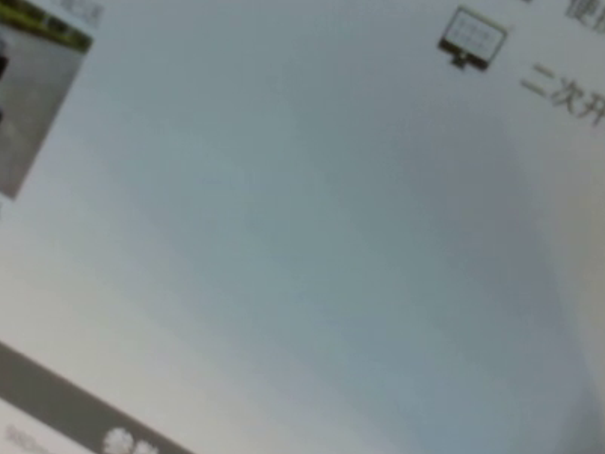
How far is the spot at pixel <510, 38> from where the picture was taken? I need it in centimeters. 12.5 cm
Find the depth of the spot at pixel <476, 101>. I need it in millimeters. 125 mm
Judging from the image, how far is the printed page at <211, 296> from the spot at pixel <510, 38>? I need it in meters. 0.053 m
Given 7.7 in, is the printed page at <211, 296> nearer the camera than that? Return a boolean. true
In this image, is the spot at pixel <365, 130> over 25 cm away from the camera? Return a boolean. false
